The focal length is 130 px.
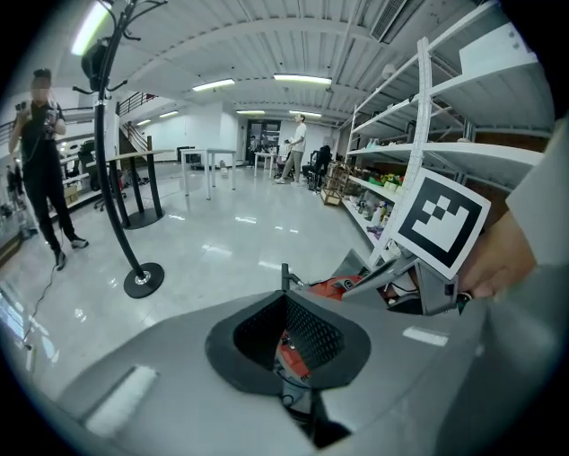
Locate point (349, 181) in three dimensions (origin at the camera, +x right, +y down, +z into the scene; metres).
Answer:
(1.204, -0.854, 2.300)

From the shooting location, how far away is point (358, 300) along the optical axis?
0.144 metres

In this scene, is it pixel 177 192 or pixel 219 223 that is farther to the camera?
pixel 177 192

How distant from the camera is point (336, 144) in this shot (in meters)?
5.509

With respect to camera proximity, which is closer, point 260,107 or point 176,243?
point 176,243

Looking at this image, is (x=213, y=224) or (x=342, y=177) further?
(x=342, y=177)

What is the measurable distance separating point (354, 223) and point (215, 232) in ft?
5.747

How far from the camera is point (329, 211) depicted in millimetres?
2110

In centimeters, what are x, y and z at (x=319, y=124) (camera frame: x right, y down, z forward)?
(158.1, -472.8, 519.3)

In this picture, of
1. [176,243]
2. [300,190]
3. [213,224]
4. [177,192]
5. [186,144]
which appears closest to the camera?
[176,243]

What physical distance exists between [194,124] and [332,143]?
6.020 meters

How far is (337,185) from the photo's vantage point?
7.851 feet

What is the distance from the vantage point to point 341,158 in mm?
4258

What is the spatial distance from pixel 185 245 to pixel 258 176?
3.673 meters

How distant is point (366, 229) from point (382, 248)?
34.8 cm

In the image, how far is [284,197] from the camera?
2.466m

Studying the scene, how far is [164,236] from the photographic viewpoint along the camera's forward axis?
3.270ft

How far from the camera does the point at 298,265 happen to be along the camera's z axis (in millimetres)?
973

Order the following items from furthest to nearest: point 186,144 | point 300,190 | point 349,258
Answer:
1. point 186,144
2. point 300,190
3. point 349,258

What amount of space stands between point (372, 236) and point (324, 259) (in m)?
0.544

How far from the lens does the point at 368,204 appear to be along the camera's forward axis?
1728 mm

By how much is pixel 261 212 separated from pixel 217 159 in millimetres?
4722

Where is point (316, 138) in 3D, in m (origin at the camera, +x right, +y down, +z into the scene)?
(1.469, -4.110, 5.490)
